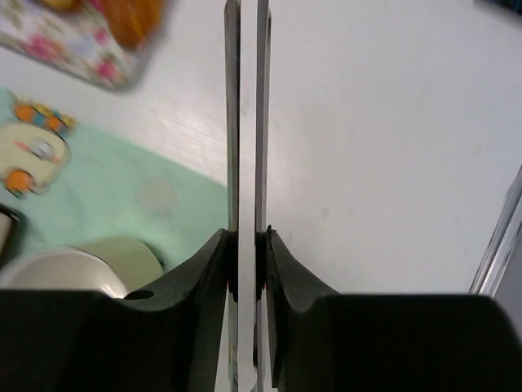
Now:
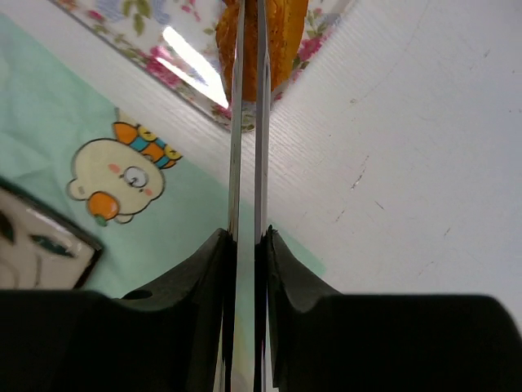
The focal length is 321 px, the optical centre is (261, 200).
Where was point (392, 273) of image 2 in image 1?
[308, 188]
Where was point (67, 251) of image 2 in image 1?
out of view
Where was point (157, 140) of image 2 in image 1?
[53, 113]
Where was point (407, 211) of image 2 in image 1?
[303, 124]
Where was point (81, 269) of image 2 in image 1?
[3, 238]
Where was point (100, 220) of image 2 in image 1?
[18, 194]
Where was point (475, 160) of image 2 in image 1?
[355, 61]
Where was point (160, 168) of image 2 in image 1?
[62, 137]
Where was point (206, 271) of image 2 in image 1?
on the gripper
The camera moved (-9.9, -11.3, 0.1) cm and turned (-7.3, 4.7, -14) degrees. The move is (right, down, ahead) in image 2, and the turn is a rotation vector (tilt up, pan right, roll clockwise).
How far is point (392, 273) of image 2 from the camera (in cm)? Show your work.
Same point in image 1: (308, 188)
Lens distortion: small
With the camera's turn undone = (308, 188) rotated by (7.3, -4.7, 14) degrees = (288, 156)
Disparity in y = 156 − 273 = -117 px
Pixels from centre = 156 − 200 = -44 px
Depth = (focal length × move down − pixels from centre × move ahead) ÷ disparity = (321 × (-11.3) − (-44) × 0.1) ÷ (-117) = (-3627.3 − (-4.4)) ÷ (-117) = -3622.9 ÷ (-117) = 31.0 cm
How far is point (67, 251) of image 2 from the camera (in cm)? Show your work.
Same point in image 1: out of view, so can't triangulate
Depth ≈ 24.9 cm
